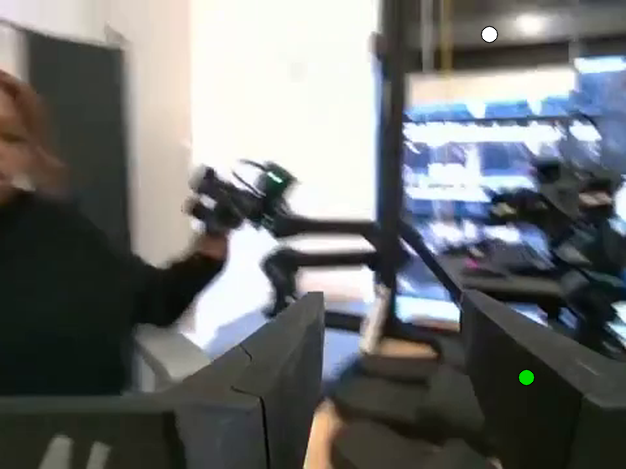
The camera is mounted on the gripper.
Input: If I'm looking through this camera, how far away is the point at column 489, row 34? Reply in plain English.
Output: It's roughly 2.98 meters from the lens.
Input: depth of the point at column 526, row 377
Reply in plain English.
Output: Approximately 0.07 meters.
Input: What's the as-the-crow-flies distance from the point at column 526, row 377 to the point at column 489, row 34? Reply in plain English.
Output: Just about 3.51 meters.
